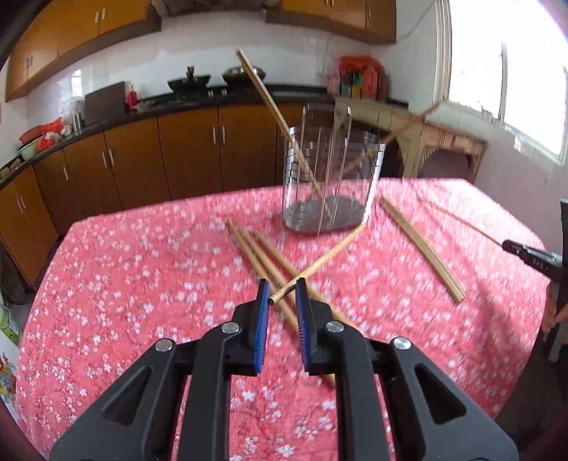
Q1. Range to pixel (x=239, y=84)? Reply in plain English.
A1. It's 125.6 centimeters away.

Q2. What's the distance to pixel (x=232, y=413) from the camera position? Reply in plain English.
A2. It's about 12.1 centimeters away.

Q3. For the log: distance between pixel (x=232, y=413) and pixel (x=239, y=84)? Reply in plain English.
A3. I'd say 164.0 centimeters.

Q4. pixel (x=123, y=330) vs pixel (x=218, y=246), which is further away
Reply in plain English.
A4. Pixel (x=218, y=246), I'd say.

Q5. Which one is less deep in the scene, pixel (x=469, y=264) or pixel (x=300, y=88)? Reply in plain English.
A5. Pretty sure it's pixel (x=469, y=264).

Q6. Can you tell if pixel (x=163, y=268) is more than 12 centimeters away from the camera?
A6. yes

